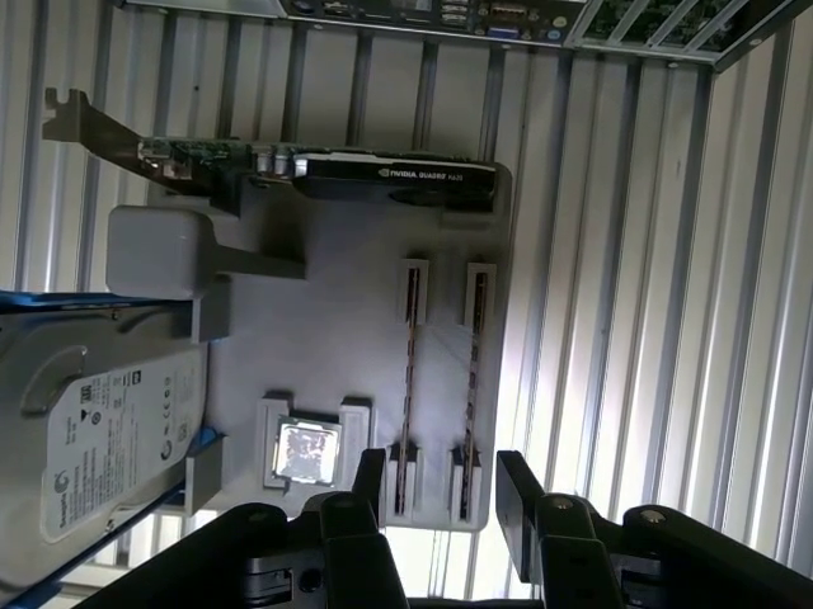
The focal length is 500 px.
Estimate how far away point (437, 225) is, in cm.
28.4
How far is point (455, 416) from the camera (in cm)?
29.0
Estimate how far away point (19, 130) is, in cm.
30.1
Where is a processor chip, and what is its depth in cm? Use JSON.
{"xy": [306, 459], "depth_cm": 28.5}
